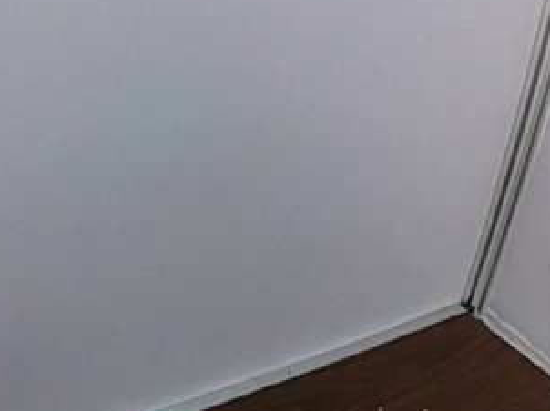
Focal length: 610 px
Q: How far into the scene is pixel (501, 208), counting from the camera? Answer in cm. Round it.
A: Close to 88 cm.
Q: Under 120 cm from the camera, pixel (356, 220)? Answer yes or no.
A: yes
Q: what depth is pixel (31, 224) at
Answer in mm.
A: 512 mm from the camera.
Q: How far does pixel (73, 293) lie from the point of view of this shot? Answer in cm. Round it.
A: Roughly 57 cm from the viewpoint.
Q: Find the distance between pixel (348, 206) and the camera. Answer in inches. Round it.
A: Maybe 28 in.
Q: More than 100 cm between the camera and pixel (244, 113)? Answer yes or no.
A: no
